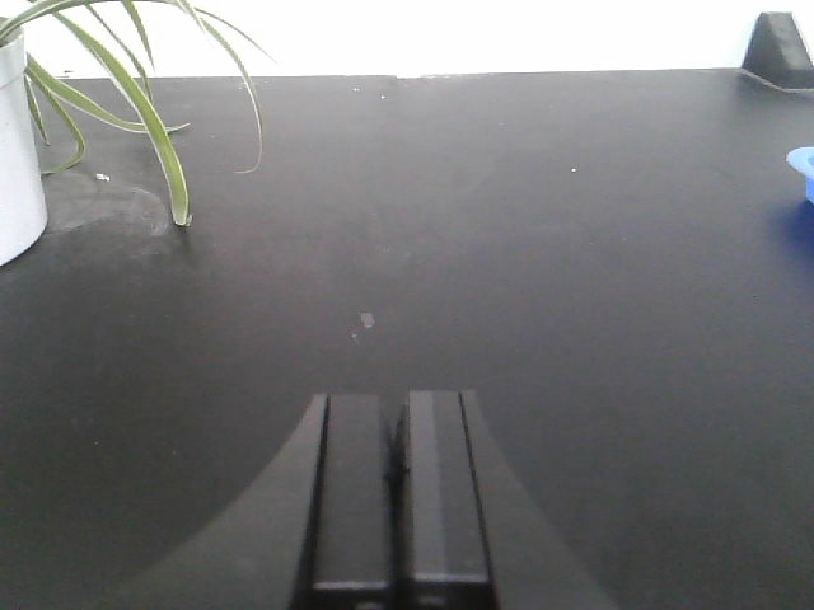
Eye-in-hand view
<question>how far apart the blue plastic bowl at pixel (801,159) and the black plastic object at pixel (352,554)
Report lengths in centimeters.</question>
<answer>~56.9 cm</answer>
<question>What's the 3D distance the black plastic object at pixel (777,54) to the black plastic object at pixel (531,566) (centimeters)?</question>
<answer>Just about 89.8 cm.</answer>
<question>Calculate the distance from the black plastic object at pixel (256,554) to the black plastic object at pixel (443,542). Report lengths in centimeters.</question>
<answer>It comes to 2.4 cm.</answer>
